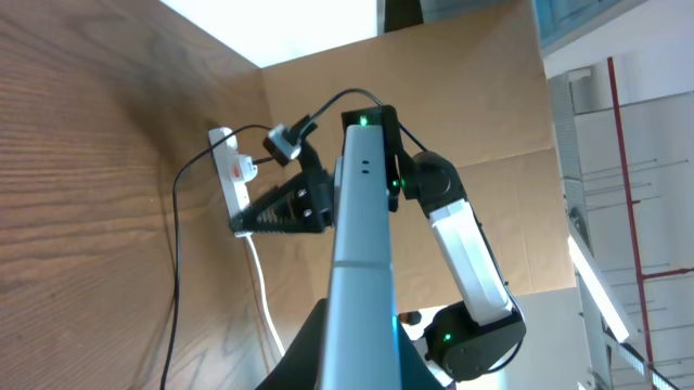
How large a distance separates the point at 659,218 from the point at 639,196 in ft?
0.837

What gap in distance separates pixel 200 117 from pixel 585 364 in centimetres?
436.3

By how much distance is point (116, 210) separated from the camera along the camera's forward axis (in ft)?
1.263

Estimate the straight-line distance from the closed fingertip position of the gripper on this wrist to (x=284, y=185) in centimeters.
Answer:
26.9

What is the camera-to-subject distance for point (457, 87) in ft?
3.228

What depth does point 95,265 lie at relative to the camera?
344 millimetres

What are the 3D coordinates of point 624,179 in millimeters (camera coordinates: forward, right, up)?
(2977, 2341, 140)

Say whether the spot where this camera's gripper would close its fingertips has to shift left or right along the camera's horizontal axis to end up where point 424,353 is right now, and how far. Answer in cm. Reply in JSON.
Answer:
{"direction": "right", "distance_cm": 10.8}

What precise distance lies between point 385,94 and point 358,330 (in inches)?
39.64

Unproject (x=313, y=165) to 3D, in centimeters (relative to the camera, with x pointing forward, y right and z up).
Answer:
(39.6, -4.0, 3.4)

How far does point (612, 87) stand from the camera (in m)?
2.860

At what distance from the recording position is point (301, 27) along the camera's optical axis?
2.729 feet

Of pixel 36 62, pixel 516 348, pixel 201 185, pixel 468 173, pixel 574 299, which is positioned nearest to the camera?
pixel 36 62

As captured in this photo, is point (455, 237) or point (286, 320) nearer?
point (455, 237)

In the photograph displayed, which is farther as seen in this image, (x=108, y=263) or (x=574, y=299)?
(x=574, y=299)

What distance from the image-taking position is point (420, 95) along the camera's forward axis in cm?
100.2

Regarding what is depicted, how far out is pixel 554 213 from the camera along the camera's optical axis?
1.001m

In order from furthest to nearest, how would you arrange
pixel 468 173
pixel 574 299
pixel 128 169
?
pixel 574 299 → pixel 468 173 → pixel 128 169

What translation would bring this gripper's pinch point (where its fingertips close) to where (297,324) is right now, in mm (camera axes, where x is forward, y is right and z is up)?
(832, -137, -306)

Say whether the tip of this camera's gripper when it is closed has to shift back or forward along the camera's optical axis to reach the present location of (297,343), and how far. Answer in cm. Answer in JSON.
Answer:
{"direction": "back", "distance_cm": 2.7}

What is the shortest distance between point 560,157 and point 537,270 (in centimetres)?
274.0

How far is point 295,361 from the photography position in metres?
0.062

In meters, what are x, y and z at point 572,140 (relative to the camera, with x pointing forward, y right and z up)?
(3.159, 2.007, 0.501)

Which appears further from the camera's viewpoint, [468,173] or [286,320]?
[468,173]

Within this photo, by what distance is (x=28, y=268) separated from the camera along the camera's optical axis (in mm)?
281

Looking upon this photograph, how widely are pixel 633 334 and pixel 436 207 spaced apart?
3.370 metres

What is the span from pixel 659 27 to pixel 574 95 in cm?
88.1
